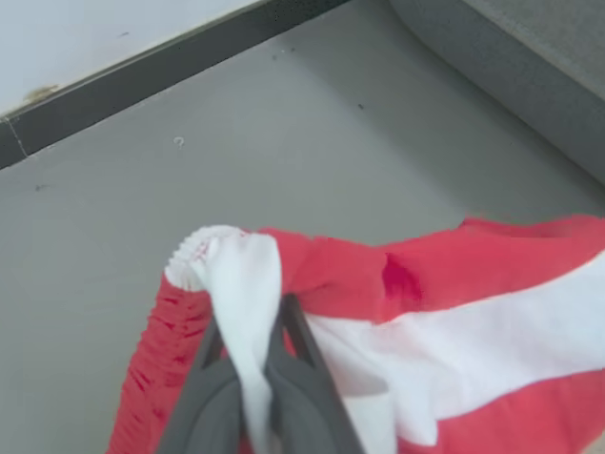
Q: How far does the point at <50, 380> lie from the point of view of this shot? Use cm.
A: About 32.9 cm
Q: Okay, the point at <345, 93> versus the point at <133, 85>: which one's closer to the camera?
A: The point at <133, 85>
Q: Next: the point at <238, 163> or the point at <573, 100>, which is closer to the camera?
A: The point at <573, 100>
